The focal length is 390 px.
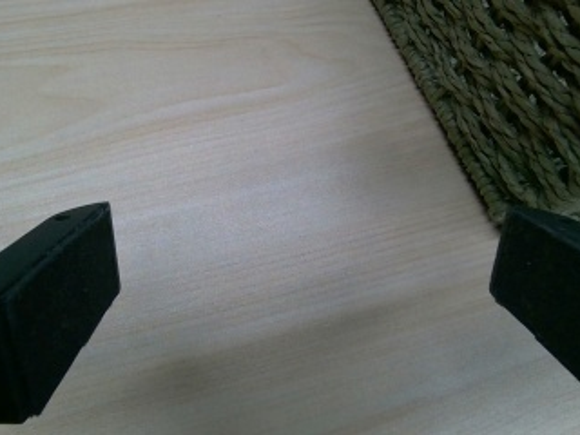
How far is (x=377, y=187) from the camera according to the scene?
148 mm

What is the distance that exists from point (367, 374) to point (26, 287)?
97mm

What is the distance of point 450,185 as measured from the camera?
15.1cm

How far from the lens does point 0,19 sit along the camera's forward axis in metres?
0.164

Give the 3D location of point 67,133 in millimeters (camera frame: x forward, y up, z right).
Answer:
(145, 32, -83)

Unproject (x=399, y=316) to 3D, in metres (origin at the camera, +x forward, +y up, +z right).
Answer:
(0.129, -0.032, 0.036)

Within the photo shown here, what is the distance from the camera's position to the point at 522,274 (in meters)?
0.084

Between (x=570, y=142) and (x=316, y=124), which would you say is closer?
(x=570, y=142)

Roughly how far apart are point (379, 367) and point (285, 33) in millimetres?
142

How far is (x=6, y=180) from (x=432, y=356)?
0.156 meters

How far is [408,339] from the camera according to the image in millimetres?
127

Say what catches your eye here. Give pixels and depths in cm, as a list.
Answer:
- table (240, 182): 14.3 cm

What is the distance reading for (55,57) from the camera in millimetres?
158

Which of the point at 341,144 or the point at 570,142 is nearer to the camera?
the point at 570,142

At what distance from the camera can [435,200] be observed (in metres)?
0.148

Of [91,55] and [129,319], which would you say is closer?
[129,319]

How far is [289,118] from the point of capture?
15.7 centimetres

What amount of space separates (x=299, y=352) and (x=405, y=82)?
120mm
